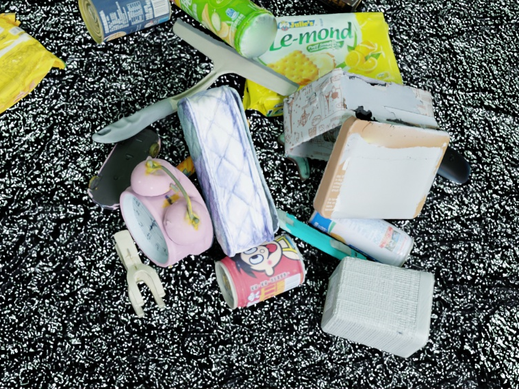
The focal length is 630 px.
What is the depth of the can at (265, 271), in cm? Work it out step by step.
Edges: (220, 288), (302, 256)
Real size ≈ 10.7 cm
Size in the image = √((302 - 220)² + (288 - 256)²) = 88 px
Depth = focal length · real size / size in the image = 630 · 10.7 / 88 = 76.6 cm
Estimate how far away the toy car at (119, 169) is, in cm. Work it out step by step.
Edges: (152, 129), (95, 203)
Real size ≈ 11.9 cm
Size in the image = √((152 - 95)² + (203 - 129)²) = 93 px
Depth = focal length · real size / size in the image = 630 · 11.9 / 93 = 80.6 cm
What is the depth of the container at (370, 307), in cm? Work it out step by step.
Edges: (325, 297), (430, 317)
Real size ≈ 13.0 cm
Size in the image = √((430 - 325)² + (317 - 297)²) = 107 px
Depth = focal length · real size / size in the image = 630 · 13.0 / 107 = 76.5 cm
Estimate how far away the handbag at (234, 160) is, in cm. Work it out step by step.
Edges: (204, 91), (254, 246)
Real size ≈ 19.4 cm
Size in the image = √((254 - 204)² + (246 - 91)²) = 163 px
Depth = focal length · real size / size in the image = 630 · 19.4 / 163 = 75.0 cm
